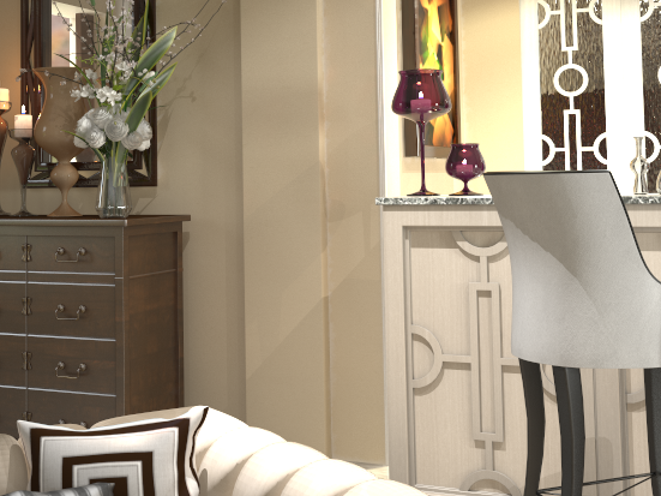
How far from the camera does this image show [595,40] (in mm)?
4302

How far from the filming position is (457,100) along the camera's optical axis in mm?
4184

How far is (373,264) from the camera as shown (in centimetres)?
355

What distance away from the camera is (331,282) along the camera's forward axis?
3.60 metres

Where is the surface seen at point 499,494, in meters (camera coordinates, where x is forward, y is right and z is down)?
(3.02, 0.45, 0.66)

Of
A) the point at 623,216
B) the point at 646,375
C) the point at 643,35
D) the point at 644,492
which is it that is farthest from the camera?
the point at 643,35

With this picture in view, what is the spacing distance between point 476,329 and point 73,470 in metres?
1.68

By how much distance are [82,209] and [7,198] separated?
0.35m

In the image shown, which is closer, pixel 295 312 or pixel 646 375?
pixel 646 375

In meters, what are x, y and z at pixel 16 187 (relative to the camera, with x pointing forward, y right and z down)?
(4.06, -1.22, -0.23)

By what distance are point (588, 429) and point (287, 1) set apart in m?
1.65

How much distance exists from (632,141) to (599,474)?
1.78 meters

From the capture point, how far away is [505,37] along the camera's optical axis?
441cm

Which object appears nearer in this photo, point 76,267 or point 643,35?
point 76,267

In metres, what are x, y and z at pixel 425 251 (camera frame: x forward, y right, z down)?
(3.05, 0.27, 0.01)

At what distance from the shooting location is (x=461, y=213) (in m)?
2.97

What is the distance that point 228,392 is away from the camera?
3.77 m

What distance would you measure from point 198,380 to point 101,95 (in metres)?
1.08

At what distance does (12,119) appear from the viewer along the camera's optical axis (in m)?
4.05

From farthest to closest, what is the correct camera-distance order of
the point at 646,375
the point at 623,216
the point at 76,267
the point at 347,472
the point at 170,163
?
1. the point at 170,163
2. the point at 76,267
3. the point at 646,375
4. the point at 623,216
5. the point at 347,472

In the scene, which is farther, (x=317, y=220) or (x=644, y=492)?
(x=317, y=220)

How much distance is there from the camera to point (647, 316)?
2268mm

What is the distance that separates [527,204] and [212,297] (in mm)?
1715
